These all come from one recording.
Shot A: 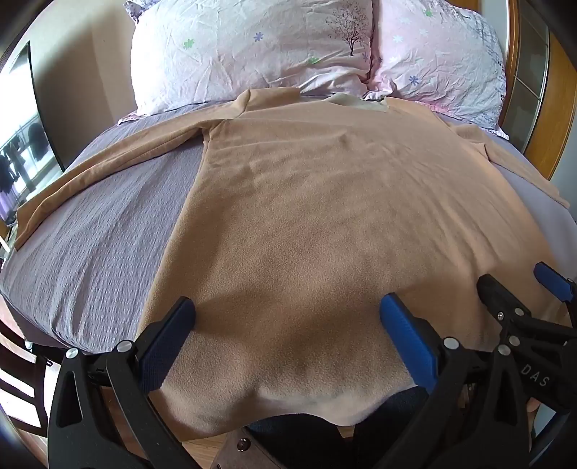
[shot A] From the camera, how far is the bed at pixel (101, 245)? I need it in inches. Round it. 6 in
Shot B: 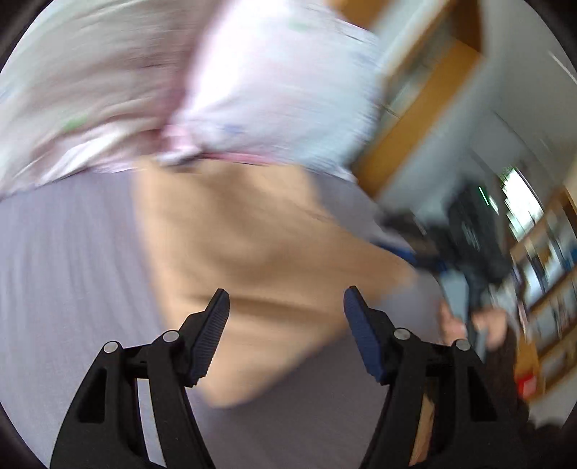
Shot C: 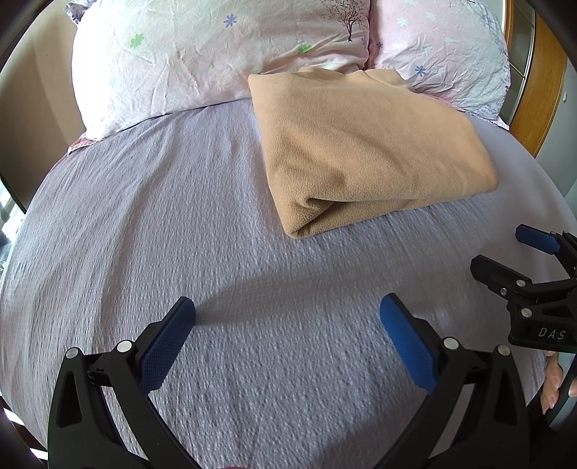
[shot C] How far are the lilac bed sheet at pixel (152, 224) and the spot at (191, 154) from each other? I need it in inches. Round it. 3 in
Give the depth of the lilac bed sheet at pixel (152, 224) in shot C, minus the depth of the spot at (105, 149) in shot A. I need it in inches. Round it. -5 in
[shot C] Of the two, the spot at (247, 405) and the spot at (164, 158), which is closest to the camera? the spot at (247, 405)
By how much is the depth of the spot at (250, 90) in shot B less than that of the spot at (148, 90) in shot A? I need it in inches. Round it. 3 in
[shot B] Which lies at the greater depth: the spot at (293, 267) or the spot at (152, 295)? the spot at (293, 267)
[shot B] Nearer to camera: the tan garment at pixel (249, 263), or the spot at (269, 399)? the spot at (269, 399)
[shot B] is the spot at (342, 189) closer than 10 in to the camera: no
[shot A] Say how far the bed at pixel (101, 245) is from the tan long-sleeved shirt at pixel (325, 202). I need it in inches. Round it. 8 in
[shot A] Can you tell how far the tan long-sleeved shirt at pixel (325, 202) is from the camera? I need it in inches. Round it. 6 in
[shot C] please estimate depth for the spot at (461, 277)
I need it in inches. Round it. 4 in
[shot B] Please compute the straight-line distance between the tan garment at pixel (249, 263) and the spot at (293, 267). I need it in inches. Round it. 2 in
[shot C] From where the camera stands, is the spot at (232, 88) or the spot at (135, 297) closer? the spot at (135, 297)
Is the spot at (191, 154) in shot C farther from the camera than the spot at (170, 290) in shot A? yes
